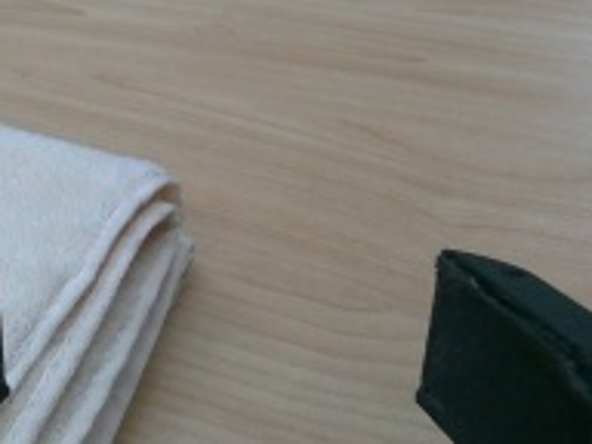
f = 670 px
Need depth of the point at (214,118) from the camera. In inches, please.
11.4 inches.
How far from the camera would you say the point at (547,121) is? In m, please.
I'd estimate 0.302 meters.
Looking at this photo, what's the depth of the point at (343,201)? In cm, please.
That's 25.9 centimeters.
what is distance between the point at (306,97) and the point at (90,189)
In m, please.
The distance is about 0.143 meters.
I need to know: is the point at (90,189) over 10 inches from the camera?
no
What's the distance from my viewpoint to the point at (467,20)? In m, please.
About 0.359 meters from the camera.
